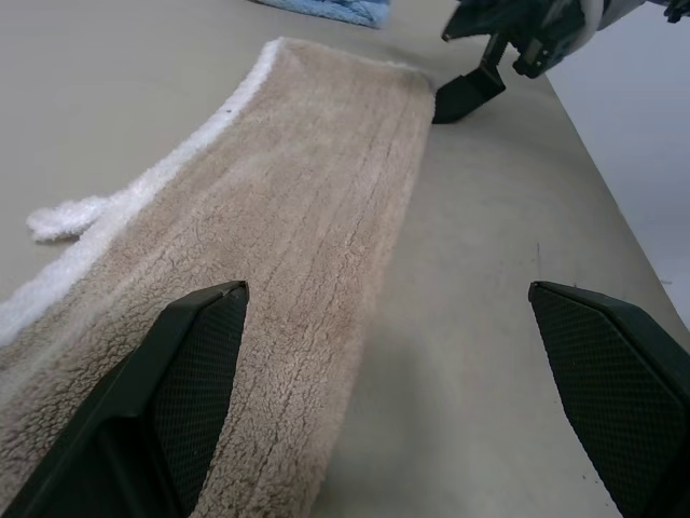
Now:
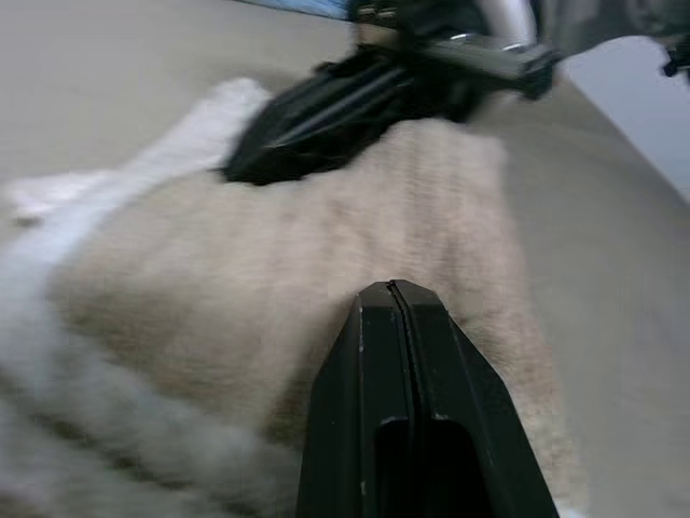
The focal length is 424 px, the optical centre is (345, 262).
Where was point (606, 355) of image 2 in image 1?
[488, 261]
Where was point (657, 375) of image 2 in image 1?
[520, 276]
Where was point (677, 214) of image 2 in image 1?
[587, 193]
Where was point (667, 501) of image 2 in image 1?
[495, 324]
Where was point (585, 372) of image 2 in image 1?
[470, 266]
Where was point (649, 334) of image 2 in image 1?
[526, 256]
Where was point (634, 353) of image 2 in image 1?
[509, 264]
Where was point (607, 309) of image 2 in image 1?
[499, 239]
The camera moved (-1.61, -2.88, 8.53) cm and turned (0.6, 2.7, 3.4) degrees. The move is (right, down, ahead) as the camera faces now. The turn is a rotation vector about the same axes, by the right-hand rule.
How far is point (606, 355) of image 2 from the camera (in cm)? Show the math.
In image 1: (488, 261)
Lens distortion: small
With the camera's turn undone = (488, 261) rotated by (-0.6, -2.7, -3.4) degrees = (466, 258)
Parallax in x = 466 - 606 = -140 px
Pixels from centre = 466 - 345 = 121 px
Depth = (focal length * move right - pixels from centre * move ahead) / parallax = (424 * (-1.61) - 121 * 8.53) / (-140) = (-682.64 - 1032.13) / (-140) = -1714.77 / (-140) = 12.2 cm
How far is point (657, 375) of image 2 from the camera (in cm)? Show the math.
In image 1: (520, 276)
Lens distortion: small
With the camera's turn undone = (520, 276) rotated by (-0.6, -2.7, -3.4) degrees = (498, 271)
Parallax in x = 498 - 657 = -159 px
Pixels from centre = 498 - 345 = 153 px
Depth = (focal length * move right - pixels from centre * move ahead) / parallax = (424 * (-1.61) - 153 * 8.53) / (-159) = (-682.64 - 1305.09) / (-159) = -1987.73 / (-159) = 12.5 cm
